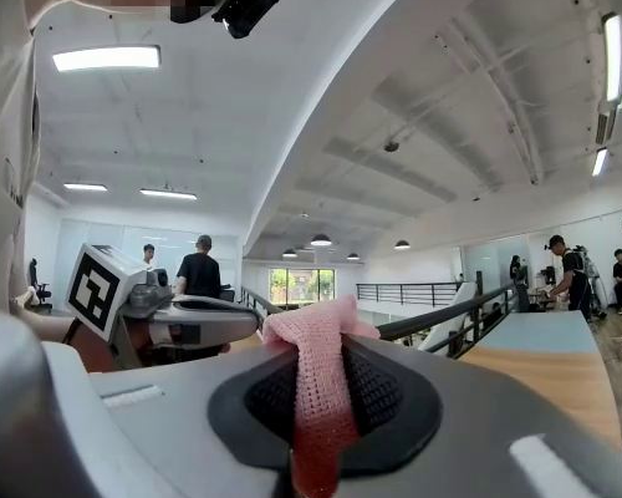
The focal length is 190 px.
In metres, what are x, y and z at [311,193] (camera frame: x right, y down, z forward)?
(0.003, -1.508, 5.013)

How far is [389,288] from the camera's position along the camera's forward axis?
23.239ft

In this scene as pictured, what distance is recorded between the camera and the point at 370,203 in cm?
529.7

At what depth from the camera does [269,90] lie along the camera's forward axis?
6.847 feet

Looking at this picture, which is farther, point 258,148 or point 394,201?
point 394,201

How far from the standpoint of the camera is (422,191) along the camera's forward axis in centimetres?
443.4

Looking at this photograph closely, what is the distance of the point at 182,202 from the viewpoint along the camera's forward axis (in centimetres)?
476.3

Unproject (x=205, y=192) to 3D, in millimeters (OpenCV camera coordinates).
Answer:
(-2989, -1555, 4890)

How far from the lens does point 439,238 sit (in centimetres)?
556.6

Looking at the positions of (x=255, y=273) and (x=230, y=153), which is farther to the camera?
(x=255, y=273)

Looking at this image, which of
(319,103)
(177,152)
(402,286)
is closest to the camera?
(319,103)

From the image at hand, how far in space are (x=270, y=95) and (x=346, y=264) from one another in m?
7.012

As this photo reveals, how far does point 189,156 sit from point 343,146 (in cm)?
321.7

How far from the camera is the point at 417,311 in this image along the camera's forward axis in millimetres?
6022

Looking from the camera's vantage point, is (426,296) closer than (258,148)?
No

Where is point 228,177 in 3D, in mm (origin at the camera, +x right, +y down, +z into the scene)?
(-2038, -1710, 4261)

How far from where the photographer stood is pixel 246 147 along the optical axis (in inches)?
129.19

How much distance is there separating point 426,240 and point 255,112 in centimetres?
637.9

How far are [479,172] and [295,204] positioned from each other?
5.139m

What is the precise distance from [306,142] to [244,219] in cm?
432.2

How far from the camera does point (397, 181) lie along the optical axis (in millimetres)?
4358

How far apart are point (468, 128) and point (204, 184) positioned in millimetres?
6023

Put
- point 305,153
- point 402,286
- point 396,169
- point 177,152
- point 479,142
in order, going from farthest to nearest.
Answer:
point 402,286 > point 396,169 > point 177,152 > point 479,142 > point 305,153
